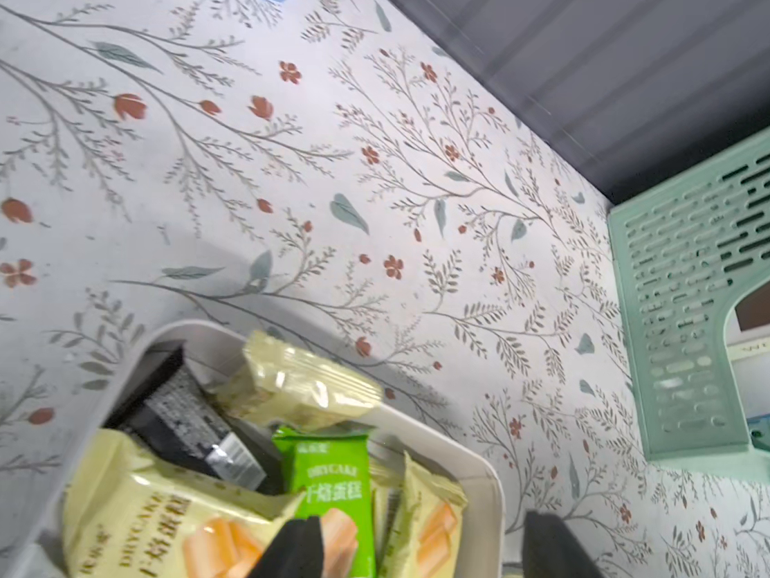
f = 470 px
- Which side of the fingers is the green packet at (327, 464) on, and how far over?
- Left: 0.042 meters
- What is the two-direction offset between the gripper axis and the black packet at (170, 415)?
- Left: 0.100 meters, down: 0.045 meters
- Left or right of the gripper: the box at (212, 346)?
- Left
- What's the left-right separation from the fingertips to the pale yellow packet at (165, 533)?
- Left: 0.090 meters
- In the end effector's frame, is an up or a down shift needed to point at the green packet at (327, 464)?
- Down
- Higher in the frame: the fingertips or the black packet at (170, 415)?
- The black packet at (170, 415)
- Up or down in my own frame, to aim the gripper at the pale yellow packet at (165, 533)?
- Down
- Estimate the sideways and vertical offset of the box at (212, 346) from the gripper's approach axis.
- Left: 0.086 meters, down: 0.027 meters
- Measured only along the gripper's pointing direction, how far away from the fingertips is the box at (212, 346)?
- 0.102 meters
